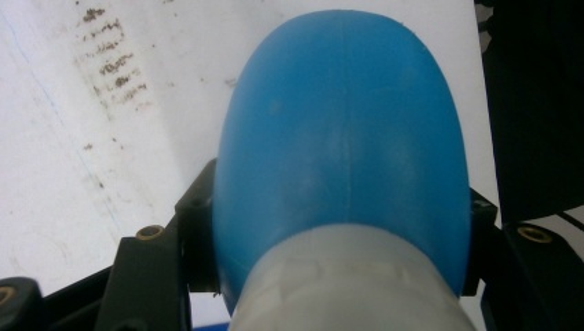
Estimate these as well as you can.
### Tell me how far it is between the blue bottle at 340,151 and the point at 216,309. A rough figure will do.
254 mm.

